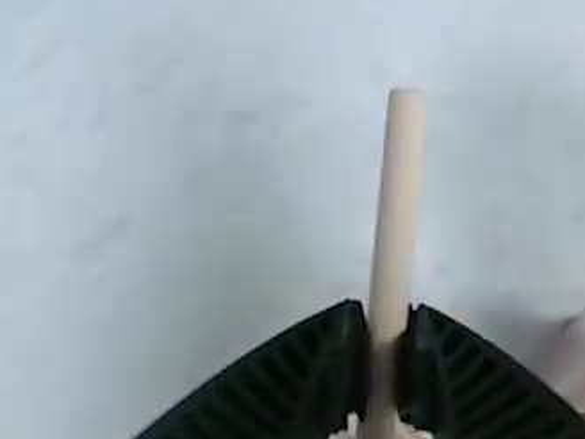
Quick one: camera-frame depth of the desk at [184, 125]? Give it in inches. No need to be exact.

In camera coordinates, the desk at [184, 125] has a depth of 14 inches.

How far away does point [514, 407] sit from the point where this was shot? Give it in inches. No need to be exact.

The distance between the lens and point [514, 407] is 4 inches.

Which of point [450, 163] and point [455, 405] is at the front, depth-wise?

Looking at point [450, 163] and point [455, 405], what sits nearer the lens is point [455, 405].

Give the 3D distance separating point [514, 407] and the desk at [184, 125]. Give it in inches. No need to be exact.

Point [514, 407] and the desk at [184, 125] sit about 10 inches from each other.

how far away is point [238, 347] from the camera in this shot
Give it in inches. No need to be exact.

In this image, the depth of point [238, 347] is roughly 12 inches.

